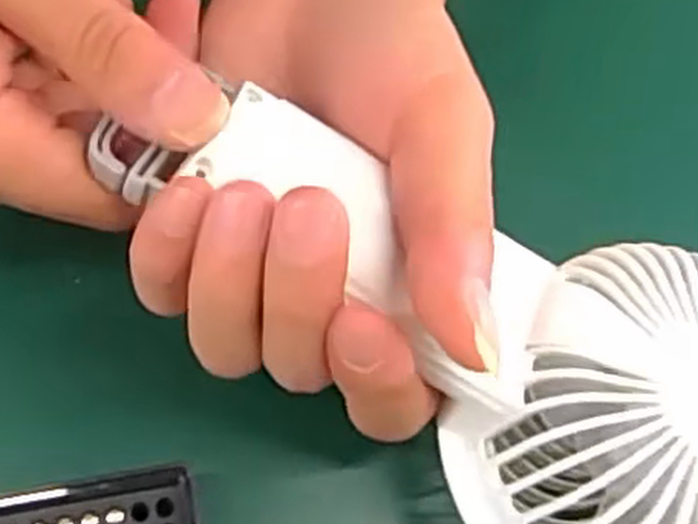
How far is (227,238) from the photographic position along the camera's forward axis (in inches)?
7.30

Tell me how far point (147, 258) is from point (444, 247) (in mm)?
63

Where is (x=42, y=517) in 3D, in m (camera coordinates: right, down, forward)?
(-0.074, 0.061, 0.219)

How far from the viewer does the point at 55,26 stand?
0.617 ft

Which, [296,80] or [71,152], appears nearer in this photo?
[71,152]

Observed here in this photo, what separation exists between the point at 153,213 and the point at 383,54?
6.5 cm

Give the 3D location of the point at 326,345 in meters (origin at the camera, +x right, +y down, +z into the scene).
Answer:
(-0.005, 0.017, 0.190)

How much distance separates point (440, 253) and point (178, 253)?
0.055 meters

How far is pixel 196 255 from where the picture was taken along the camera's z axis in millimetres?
189

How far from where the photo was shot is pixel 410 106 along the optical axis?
7.90 inches

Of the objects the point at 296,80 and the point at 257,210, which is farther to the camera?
the point at 296,80

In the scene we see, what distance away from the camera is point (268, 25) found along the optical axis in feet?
0.758

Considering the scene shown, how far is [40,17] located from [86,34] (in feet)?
0.035

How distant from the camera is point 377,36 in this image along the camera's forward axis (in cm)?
21.3

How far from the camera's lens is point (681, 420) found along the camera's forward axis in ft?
0.649

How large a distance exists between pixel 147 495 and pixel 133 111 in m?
0.095

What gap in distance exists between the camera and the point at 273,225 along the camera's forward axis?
0.182 metres

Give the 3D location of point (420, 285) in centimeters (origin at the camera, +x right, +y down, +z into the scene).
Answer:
(1.4, 0.4, 18.7)

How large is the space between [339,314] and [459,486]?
59 millimetres

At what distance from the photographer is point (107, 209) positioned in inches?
8.10
